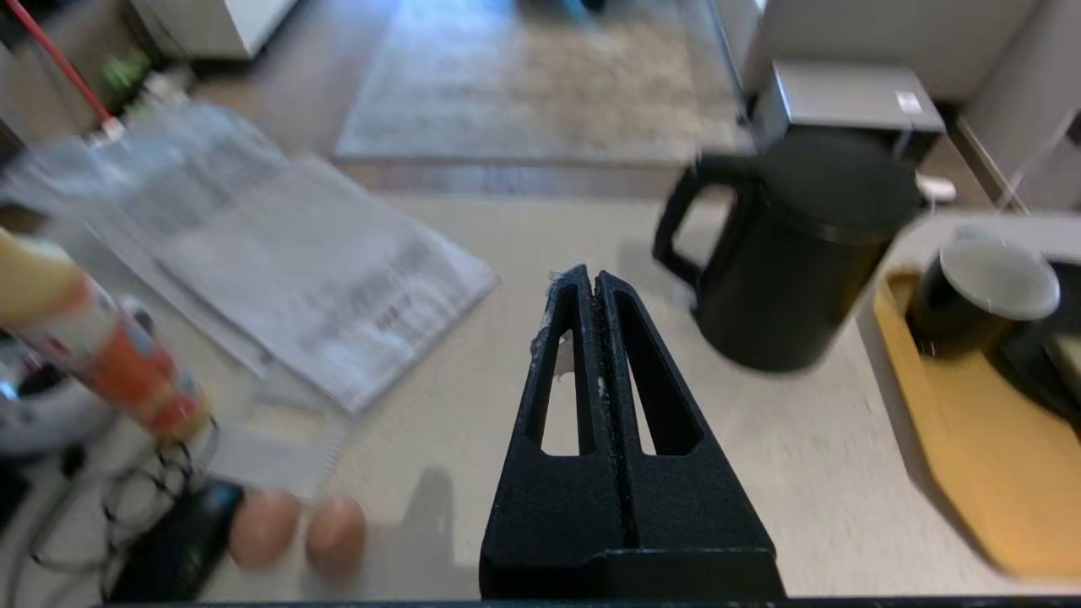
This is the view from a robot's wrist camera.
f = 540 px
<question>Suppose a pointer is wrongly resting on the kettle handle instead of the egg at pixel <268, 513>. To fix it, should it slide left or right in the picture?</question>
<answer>left</answer>
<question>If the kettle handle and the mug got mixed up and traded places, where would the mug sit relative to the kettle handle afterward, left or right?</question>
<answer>left</answer>
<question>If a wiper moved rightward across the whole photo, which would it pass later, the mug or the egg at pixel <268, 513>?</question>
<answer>the mug</answer>
